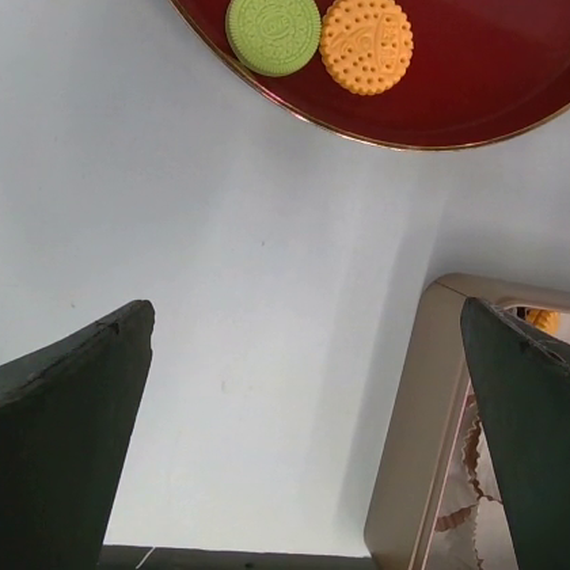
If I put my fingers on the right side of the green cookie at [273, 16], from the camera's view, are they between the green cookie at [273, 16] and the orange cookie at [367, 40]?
yes
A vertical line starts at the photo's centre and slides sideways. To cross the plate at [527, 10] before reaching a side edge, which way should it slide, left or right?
right
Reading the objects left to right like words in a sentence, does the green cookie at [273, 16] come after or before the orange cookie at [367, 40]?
before
